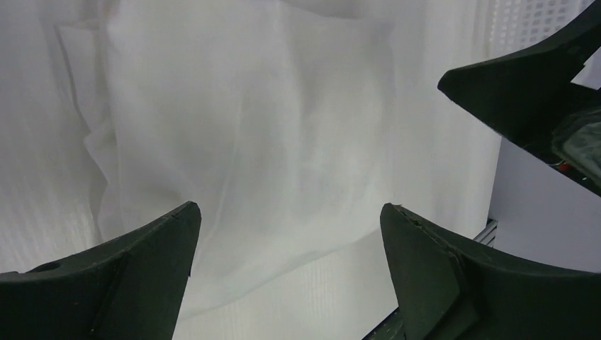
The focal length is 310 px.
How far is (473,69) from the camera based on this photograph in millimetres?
190

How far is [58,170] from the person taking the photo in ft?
0.521

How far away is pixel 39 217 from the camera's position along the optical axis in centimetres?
15.8

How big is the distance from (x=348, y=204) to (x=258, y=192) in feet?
0.398

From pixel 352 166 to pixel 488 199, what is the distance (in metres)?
0.503

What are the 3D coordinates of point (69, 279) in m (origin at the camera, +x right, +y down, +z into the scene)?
(-0.046, 0.022, 0.060)

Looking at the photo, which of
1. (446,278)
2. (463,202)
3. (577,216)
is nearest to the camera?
(446,278)

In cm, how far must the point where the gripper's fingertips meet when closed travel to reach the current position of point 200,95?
10.4

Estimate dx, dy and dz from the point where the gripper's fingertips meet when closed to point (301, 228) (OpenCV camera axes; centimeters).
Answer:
(0.4, 3.5, 13.3)

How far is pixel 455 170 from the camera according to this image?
504mm

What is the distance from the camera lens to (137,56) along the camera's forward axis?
17.1cm

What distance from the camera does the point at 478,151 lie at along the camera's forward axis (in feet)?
1.828

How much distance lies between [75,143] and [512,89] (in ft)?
0.867

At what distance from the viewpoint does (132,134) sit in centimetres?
17.7

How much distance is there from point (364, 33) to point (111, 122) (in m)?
0.229

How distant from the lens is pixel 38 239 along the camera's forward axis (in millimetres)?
160

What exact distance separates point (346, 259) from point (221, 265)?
0.558ft

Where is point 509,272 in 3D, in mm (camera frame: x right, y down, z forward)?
(42, 21, 61)

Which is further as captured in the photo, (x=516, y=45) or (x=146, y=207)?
(x=516, y=45)

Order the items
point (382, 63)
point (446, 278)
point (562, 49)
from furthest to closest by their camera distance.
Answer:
1. point (382, 63)
2. point (562, 49)
3. point (446, 278)

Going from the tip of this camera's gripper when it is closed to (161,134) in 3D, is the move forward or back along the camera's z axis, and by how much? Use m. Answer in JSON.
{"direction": "forward", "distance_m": 0.038}

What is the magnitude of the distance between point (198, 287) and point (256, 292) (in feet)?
0.219

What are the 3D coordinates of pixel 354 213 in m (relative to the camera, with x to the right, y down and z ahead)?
(0.060, 0.048, 0.340)

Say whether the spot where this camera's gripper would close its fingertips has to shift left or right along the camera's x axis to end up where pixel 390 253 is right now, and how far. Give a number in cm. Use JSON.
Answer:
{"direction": "right", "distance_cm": 4.2}

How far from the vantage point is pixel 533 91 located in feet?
0.656

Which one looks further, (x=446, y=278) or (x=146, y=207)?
(x=146, y=207)

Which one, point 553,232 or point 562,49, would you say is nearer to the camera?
point 562,49
